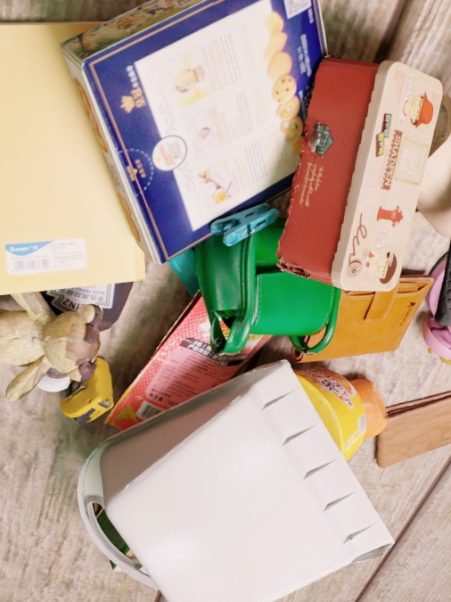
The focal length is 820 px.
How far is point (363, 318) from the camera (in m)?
0.804
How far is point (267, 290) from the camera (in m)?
0.669
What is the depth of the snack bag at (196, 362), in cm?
79.0
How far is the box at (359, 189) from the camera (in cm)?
63.1
